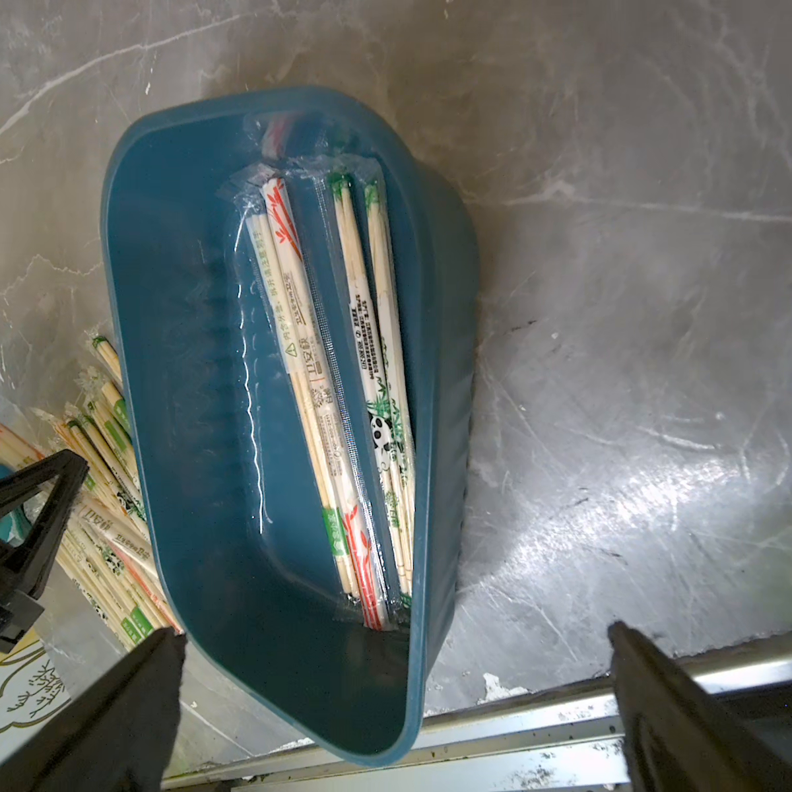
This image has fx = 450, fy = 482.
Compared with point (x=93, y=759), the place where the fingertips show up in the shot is higher.
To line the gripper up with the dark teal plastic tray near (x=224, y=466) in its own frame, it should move 9 cm left and 6 cm down.
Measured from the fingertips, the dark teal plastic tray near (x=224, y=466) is 18 cm away.
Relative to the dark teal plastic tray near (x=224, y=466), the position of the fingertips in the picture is lower.
